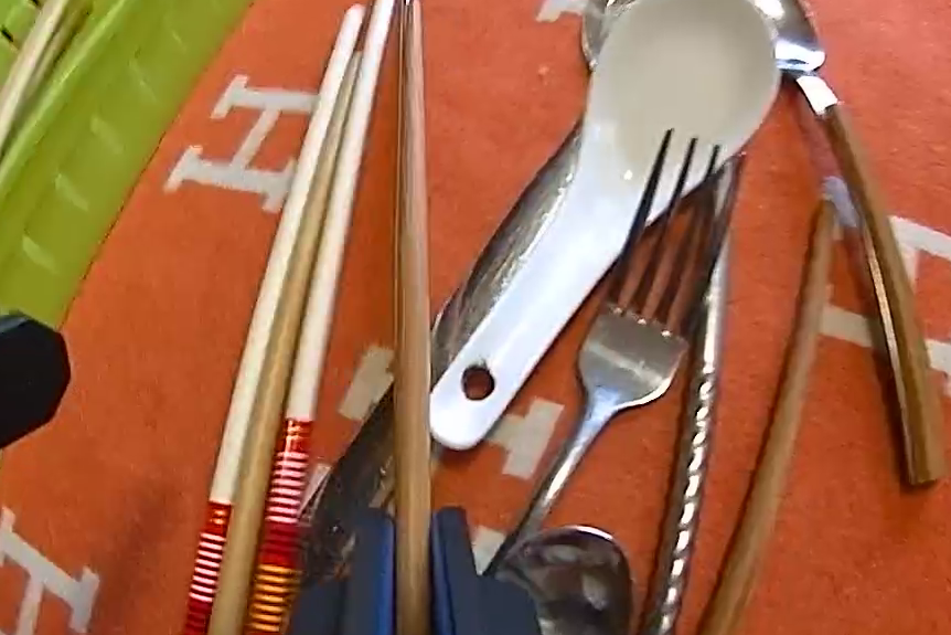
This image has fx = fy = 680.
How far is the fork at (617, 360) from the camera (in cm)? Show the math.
Physical size ~ 2.0 cm
Endpoints: (581, 346), (671, 383)
Apparent size = sqrt((671 - 581)**2 + (383 - 346)**2) = 97 px
Distance from the camera = focal length * physical size / apparent size = 680 * 2.0 / 97 = 14.0 cm
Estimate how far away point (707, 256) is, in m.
0.133
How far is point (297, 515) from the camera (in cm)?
14.4
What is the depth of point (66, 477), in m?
0.168
